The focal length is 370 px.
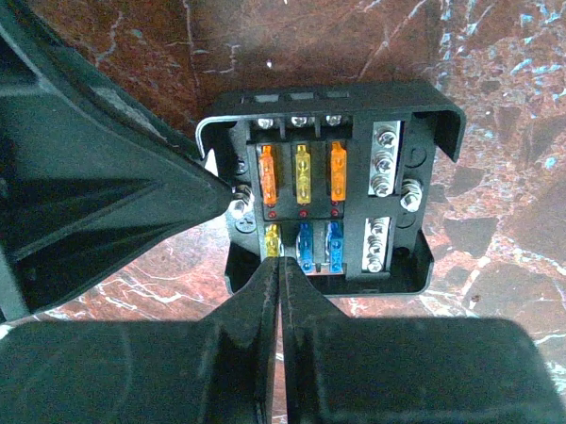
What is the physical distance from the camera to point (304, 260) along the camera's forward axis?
15.3cm

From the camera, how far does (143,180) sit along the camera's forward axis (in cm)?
11.3

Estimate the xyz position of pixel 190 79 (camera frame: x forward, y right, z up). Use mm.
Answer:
(144, -36, 52)

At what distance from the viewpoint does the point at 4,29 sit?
6.4cm

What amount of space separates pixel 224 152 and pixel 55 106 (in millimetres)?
65

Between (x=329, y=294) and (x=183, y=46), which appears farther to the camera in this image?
(x=329, y=294)

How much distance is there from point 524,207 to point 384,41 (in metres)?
0.10

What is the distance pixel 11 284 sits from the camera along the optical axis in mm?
90

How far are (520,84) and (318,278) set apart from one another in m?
0.11

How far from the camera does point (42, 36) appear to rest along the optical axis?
3.95 inches

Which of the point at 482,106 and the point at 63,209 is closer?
the point at 63,209

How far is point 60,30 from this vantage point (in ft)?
0.44

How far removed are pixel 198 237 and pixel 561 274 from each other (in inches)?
7.60

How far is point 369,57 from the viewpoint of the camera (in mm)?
137

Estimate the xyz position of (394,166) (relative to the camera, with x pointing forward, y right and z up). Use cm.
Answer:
(13.3, 4.0, 1.6)

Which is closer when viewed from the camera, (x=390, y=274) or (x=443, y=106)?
(x=443, y=106)

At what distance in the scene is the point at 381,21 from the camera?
0.13 metres

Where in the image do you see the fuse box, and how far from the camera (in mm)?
[331,189], 136 mm
